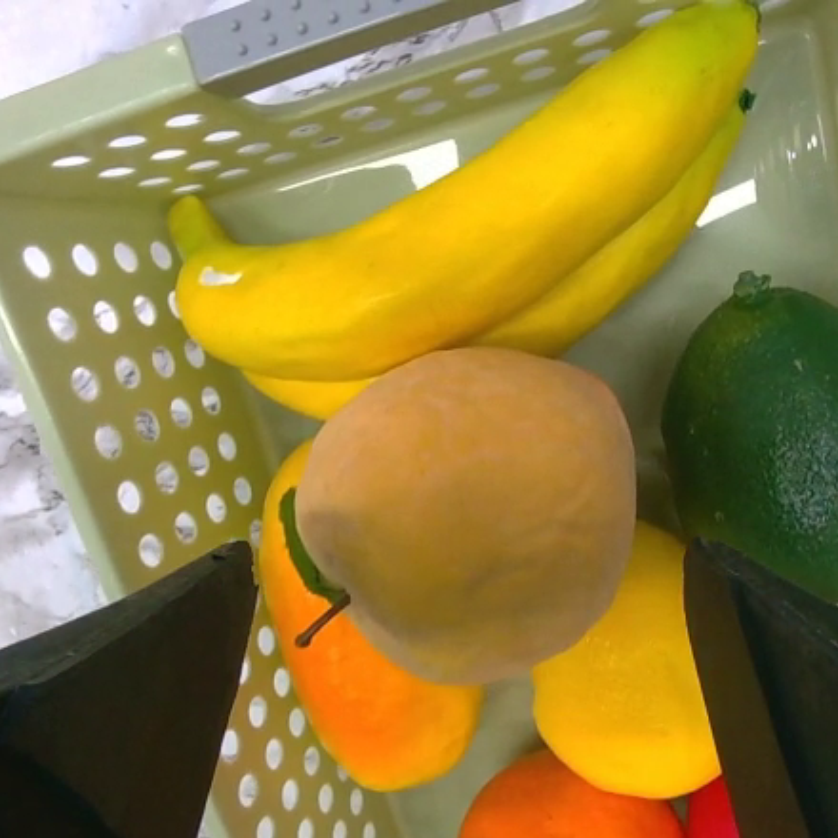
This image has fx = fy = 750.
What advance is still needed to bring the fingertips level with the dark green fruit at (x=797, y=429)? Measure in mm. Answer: Looks like 31 mm.
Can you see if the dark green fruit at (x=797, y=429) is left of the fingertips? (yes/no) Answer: No.
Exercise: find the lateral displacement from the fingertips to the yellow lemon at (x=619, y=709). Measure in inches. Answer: 1.5 in right to line up with the yellow lemon at (x=619, y=709).
